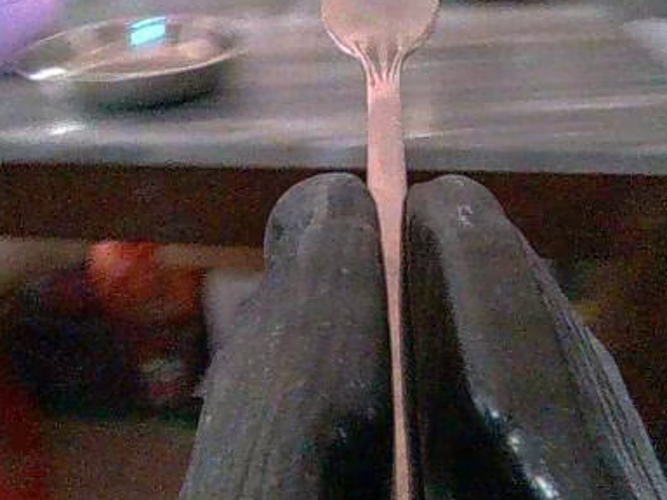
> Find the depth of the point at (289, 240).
about 0.08 meters
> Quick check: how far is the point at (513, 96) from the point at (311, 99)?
about 0.13 meters
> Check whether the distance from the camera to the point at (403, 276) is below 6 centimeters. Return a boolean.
false
